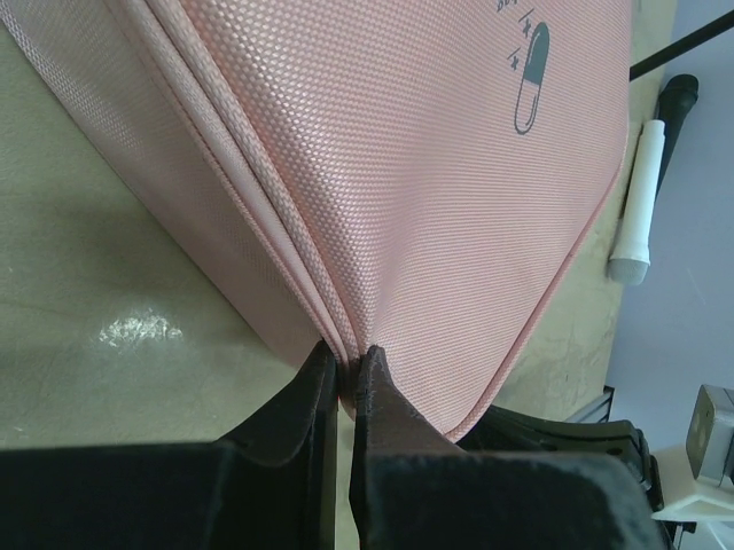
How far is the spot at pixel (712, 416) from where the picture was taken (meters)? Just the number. 0.217
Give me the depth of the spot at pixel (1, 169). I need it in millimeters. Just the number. 133
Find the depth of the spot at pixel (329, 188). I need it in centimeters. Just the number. 10.5
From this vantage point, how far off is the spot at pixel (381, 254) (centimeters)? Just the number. 12.3
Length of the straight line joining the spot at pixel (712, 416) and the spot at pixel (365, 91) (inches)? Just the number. 9.0
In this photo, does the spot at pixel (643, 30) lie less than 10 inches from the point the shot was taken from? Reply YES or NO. NO.
